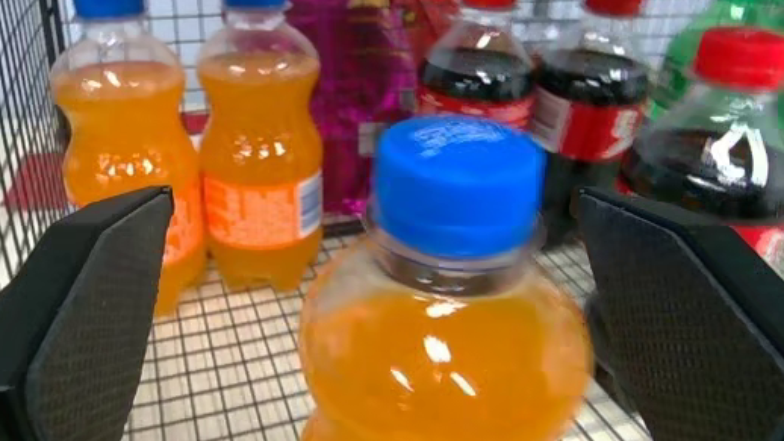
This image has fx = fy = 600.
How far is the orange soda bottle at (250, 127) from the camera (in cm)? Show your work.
True size ≈ 5.3 cm
Opposite edges: (207, 129), (314, 125)
Size in pixels = √((314 − 207)² + (129 − 125)²) = 107 px
Distance = focal length × true size ÷ size in pixels = 600 × 5.3 ÷ 107 = 29.7 cm
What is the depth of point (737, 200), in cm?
20.8
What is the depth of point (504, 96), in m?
0.298
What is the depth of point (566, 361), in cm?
10.8
